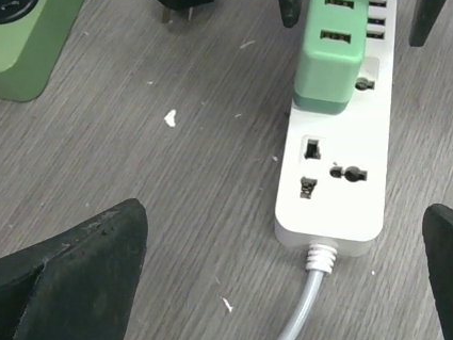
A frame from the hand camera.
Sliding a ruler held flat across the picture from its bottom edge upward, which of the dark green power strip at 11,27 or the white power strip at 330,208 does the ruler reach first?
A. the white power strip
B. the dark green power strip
A.
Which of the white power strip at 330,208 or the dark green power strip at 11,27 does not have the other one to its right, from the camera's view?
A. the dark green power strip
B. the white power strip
B.
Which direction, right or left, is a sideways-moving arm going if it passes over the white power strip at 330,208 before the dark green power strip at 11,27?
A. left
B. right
A.
